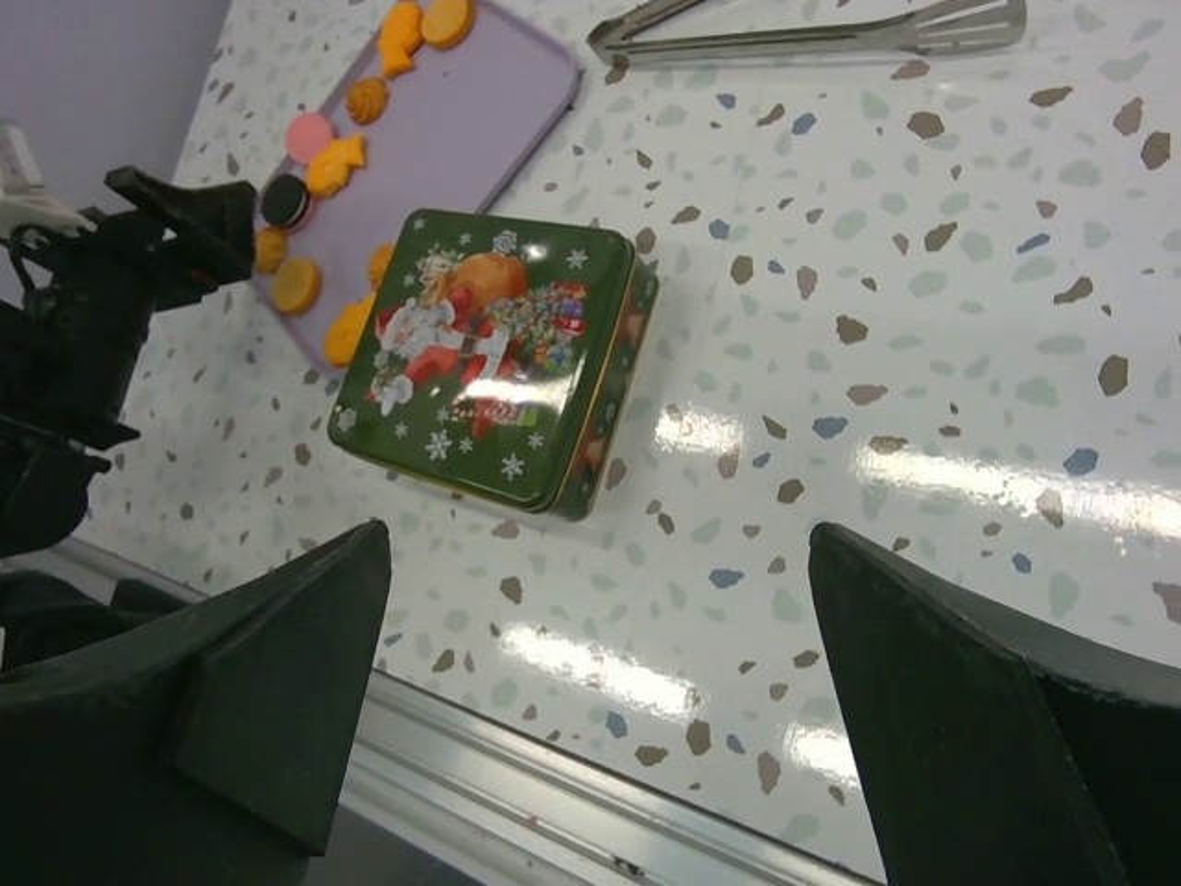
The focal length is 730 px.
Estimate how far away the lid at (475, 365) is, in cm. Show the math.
Real span ~ 16.5 cm
Edges: (438, 482), (522, 222)
Span in the image = sqrt((522 - 438)**2 + (482 - 222)**2) = 273 px
Distance from the camera = focal length * real span / span in the image = 730 * 16.5 / 273 = 44.1 cm
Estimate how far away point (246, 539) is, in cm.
57.6
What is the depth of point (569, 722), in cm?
43.2
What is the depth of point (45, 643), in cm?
44.8
